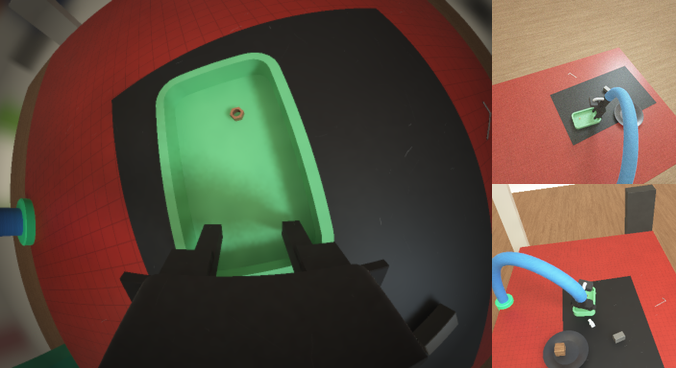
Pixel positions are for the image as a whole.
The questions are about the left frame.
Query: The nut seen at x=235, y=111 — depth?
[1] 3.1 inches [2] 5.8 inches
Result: [2]
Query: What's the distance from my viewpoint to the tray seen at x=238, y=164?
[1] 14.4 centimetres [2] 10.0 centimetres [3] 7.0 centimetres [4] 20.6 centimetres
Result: [1]
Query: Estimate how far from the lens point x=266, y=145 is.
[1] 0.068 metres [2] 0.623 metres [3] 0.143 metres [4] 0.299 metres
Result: [3]
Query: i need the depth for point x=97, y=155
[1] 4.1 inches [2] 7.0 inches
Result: [2]
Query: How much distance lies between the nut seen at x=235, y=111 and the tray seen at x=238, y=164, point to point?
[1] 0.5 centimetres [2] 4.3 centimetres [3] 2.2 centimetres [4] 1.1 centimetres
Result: [2]
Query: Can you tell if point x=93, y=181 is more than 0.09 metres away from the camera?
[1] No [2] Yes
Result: [2]
